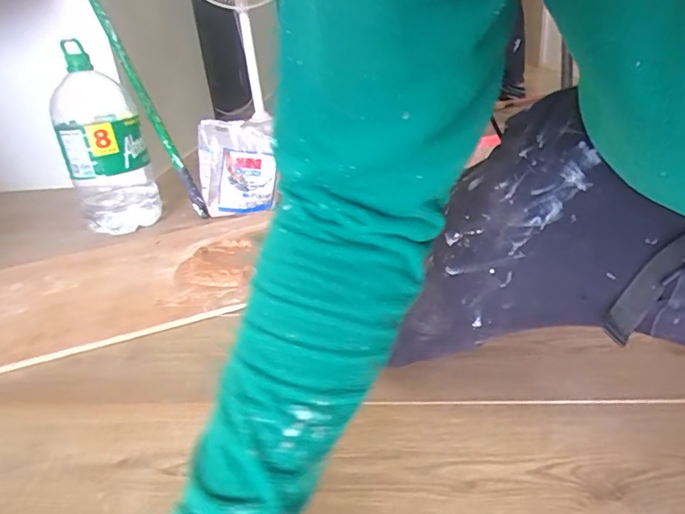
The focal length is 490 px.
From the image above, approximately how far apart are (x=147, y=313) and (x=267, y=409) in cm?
61.1

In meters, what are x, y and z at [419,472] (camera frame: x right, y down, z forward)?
(0.077, 0.215, 0.491)

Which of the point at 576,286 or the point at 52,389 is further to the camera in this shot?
the point at 52,389

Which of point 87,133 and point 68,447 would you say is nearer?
point 68,447

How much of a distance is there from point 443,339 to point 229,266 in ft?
1.59

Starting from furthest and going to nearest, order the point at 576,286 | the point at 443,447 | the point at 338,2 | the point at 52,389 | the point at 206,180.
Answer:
the point at 206,180 > the point at 52,389 > the point at 443,447 > the point at 576,286 > the point at 338,2

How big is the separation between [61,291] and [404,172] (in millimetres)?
869

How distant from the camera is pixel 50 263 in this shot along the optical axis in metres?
1.03

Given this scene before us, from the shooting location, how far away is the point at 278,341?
274mm

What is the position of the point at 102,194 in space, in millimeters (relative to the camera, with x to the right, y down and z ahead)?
(-559, -145, 1146)

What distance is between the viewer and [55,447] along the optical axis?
565 mm

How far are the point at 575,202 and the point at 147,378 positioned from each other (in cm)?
56.8

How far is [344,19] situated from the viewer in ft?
0.71

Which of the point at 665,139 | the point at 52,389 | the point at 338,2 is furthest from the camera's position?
the point at 52,389

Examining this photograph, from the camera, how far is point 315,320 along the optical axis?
276 millimetres

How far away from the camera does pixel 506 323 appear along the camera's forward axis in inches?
19.64

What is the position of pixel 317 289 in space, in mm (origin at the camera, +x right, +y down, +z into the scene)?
(-14, 19, 280)

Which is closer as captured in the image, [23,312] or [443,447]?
[443,447]

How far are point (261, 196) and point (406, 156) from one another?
0.97m

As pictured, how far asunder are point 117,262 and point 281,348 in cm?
85.4

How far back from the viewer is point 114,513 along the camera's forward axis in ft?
1.56

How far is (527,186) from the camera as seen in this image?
49.4cm

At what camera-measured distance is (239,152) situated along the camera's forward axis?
3.768 ft
